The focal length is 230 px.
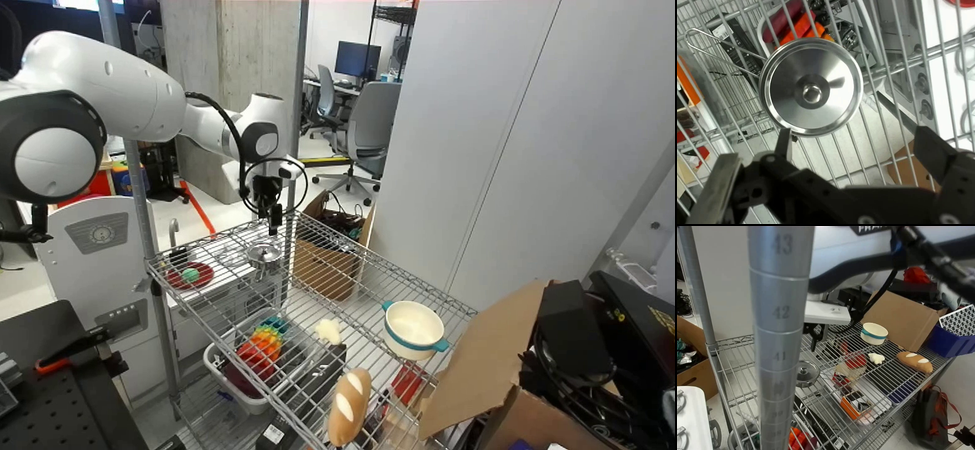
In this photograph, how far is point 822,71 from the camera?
0.222m

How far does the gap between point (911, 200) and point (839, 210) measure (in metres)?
0.033

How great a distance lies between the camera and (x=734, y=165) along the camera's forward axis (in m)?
0.104

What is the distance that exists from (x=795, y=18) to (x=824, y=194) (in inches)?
21.65

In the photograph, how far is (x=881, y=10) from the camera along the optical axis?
700 millimetres

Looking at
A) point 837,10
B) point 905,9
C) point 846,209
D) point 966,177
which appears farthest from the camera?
point 837,10

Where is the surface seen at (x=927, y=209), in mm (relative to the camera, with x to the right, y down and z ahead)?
(37, 35, 86)

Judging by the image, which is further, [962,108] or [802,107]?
[962,108]

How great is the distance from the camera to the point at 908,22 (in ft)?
1.812

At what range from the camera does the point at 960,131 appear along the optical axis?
22.54 inches

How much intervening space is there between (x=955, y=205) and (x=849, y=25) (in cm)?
66.6

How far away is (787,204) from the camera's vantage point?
0.096 meters

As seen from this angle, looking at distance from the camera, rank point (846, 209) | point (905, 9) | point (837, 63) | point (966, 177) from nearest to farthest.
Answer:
point (846, 209)
point (966, 177)
point (837, 63)
point (905, 9)

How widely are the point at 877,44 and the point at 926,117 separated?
240 millimetres

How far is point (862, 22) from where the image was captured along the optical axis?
2.085 ft

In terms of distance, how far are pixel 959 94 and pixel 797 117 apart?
1.496ft

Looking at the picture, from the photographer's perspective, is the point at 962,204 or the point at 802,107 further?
the point at 802,107

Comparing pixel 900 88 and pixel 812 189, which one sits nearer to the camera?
pixel 812 189

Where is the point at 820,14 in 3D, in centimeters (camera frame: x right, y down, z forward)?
(-1.6, -25.9, 60.4)

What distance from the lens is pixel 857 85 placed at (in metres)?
0.225

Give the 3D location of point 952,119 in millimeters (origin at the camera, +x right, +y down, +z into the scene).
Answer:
(252, 15, 469)

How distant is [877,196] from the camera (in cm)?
9.1

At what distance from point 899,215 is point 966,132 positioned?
0.587 metres
